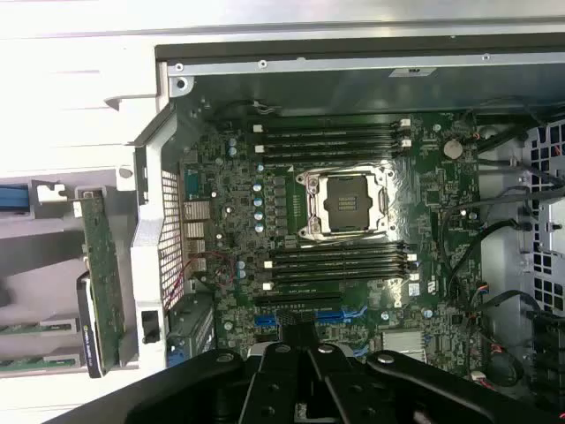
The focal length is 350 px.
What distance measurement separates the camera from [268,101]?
293 millimetres

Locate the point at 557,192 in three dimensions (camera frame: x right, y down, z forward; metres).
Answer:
(0.262, -0.023, 0.327)

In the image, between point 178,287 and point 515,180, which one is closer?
point 178,287

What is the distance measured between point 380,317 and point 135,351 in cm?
25.8

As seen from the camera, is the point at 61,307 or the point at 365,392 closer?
the point at 365,392

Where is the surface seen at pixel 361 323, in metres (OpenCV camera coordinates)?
(0.084, 0.114, 0.367)

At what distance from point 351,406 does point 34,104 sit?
43.5cm

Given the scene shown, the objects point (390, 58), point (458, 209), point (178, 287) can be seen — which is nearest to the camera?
point (390, 58)

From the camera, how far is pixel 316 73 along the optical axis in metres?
0.22

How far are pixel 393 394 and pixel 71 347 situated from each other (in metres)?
0.38

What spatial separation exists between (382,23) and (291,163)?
0.597 ft

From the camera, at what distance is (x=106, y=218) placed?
334 mm

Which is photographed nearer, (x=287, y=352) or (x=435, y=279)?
(x=287, y=352)

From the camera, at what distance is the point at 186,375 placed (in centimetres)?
8.9

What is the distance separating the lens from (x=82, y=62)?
368 millimetres

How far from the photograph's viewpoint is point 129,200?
1.211 feet

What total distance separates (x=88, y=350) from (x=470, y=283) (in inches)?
14.86

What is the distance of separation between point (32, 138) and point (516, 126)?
52.0cm

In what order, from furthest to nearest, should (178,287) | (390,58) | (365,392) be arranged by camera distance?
1. (178,287)
2. (390,58)
3. (365,392)

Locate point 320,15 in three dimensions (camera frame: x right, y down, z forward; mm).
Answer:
(42, -214, 368)

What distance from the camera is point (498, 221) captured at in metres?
0.37

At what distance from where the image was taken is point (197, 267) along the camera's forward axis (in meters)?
0.34

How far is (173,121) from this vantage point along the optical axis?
0.22 m
